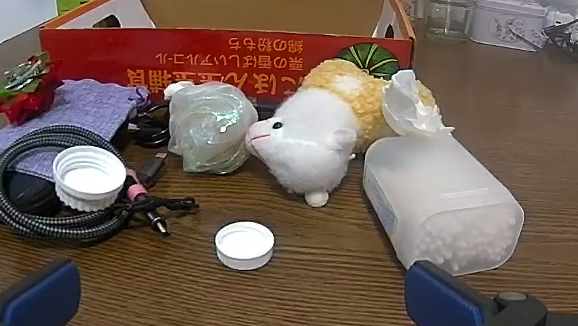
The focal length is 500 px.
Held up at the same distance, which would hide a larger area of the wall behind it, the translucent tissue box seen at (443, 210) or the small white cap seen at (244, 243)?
the translucent tissue box
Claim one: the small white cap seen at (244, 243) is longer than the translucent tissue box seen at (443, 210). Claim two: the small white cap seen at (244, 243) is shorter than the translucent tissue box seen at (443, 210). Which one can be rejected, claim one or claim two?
claim one
